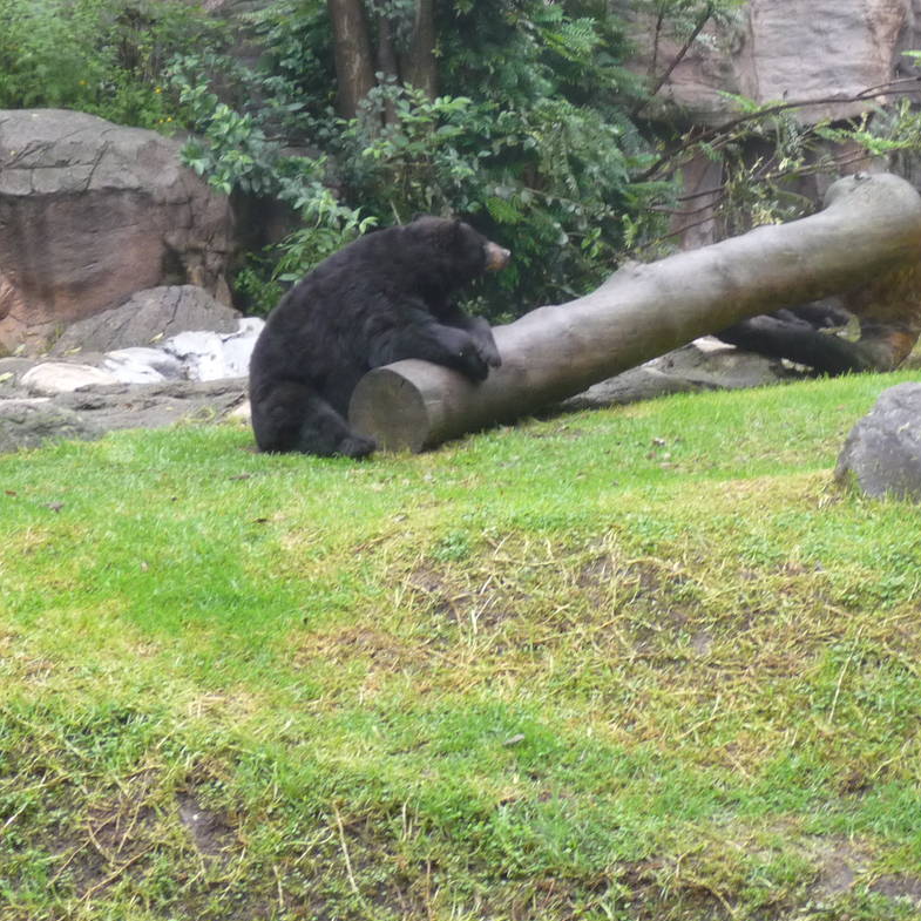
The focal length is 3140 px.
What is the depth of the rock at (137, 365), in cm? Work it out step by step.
Edge pixels: (99, 365), (183, 365)
Physical size ≈ 41.3 cm
Size in the image = 183 - 99 = 84 px
Depth = focal length · physical size / size in the image = 3140 · 41.3 / 84 = 1543.8 cm
